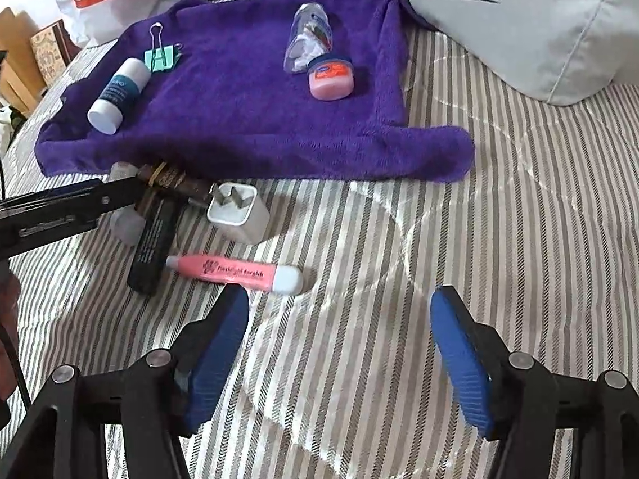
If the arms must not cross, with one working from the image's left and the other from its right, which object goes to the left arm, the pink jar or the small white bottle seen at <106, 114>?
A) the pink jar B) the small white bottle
B
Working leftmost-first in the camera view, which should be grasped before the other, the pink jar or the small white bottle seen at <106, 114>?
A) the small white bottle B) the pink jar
A
